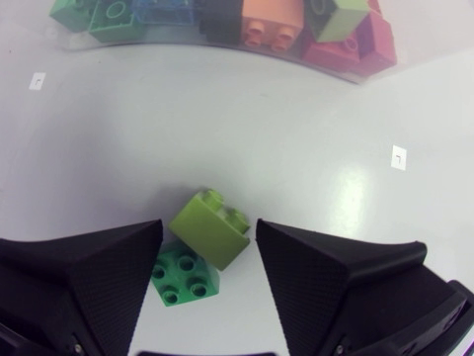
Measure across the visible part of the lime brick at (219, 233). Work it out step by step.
Real size: about 3.5 cm
Opposite edges: (186, 204), (240, 252)
Size in the image = sqrt((240 - 186)^2 + (252 - 204)^2) = 72 px
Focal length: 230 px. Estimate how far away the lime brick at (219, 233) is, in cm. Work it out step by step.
Depth = focal length * real size / size in the image = 230 * 3.5 / 72 = 11.2 cm
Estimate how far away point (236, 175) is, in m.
0.123
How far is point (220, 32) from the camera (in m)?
0.100
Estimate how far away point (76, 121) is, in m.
0.129
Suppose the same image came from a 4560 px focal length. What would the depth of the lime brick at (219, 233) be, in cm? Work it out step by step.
Depth = focal length * real size / size in the image = 4560 * 3.5 / 72 = 221.7 cm
